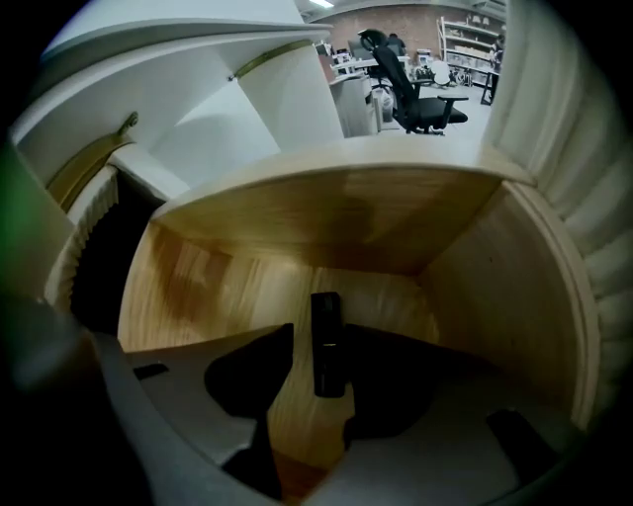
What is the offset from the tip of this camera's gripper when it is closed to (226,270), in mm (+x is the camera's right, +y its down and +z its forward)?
(-111, -32, 64)

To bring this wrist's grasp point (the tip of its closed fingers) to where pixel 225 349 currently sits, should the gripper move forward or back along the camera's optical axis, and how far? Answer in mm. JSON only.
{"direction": "back", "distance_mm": 54}

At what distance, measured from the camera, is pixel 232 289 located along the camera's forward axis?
159 millimetres

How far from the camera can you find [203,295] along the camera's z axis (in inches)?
6.73

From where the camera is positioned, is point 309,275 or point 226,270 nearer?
point 309,275

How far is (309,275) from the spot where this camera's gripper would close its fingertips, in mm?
43

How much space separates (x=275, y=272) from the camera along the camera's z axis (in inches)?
5.73

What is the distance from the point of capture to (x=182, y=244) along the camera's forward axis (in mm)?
152

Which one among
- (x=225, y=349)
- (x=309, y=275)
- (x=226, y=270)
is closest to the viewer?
(x=225, y=349)

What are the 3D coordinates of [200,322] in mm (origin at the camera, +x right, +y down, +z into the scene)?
(-161, 93, 160)

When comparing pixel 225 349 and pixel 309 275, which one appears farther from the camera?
pixel 309 275

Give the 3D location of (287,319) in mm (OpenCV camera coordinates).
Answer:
(-29, 60, 127)

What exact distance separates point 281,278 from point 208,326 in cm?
12.7

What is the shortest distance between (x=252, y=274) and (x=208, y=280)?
85 mm

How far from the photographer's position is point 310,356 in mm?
110

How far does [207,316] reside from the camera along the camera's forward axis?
0.159m

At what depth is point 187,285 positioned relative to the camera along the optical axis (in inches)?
6.26

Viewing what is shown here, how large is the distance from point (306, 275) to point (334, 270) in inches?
1.06

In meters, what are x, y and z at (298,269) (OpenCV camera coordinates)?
(-0.020, 0.015, 0.138)

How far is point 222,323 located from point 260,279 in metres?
0.078

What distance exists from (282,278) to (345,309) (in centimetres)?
6.7

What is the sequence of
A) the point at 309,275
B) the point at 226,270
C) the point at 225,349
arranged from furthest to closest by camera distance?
the point at 226,270, the point at 309,275, the point at 225,349

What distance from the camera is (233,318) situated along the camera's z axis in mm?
146

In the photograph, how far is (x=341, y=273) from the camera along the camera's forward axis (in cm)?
12.5

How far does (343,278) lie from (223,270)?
15.3 cm
